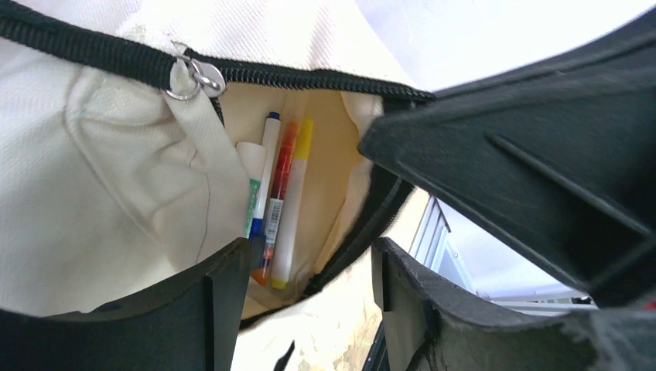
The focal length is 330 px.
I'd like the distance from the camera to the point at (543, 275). 0.635 m
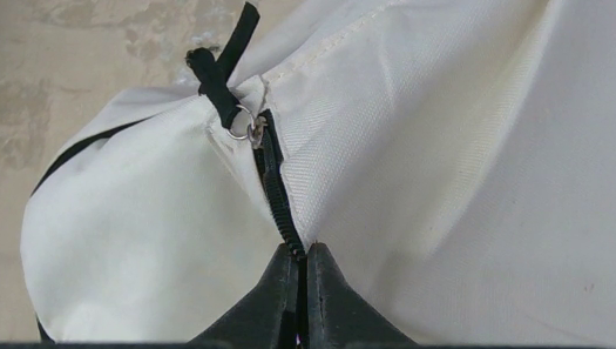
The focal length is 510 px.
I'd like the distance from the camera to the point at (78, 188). 0.251 m
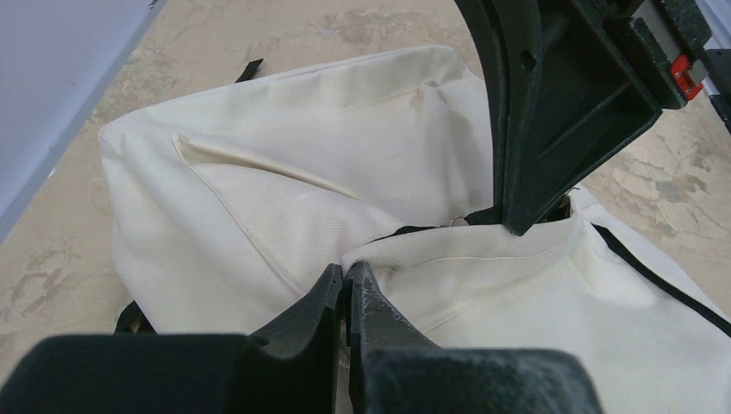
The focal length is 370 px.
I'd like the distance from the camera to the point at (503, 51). 0.158 m
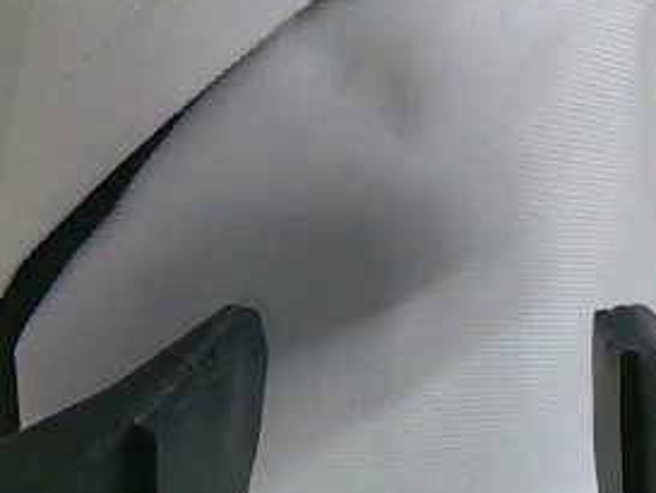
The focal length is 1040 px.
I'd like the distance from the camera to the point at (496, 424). 0.174 m
